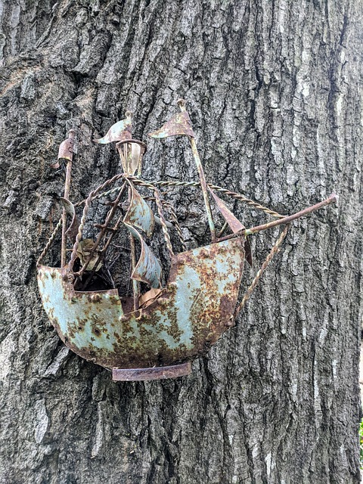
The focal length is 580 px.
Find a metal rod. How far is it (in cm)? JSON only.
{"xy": [200, 176], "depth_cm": 61.2}
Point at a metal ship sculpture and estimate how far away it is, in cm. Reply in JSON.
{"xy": [153, 299], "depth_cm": 59.4}
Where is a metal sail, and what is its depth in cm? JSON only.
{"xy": [147, 226], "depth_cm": 60.2}
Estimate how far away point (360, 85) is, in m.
0.867
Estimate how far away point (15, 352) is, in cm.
76.3
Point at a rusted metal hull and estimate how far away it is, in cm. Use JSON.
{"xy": [156, 322], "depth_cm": 56.3}
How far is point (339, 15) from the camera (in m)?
0.863
